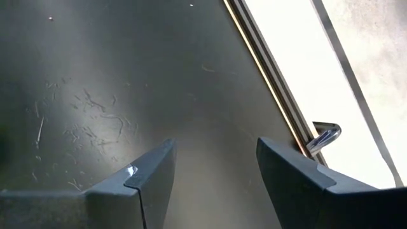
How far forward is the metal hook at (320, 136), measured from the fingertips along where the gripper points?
24.0 centimeters or so.
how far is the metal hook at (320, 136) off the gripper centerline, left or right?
Approximately 20.3 centimeters to the right.
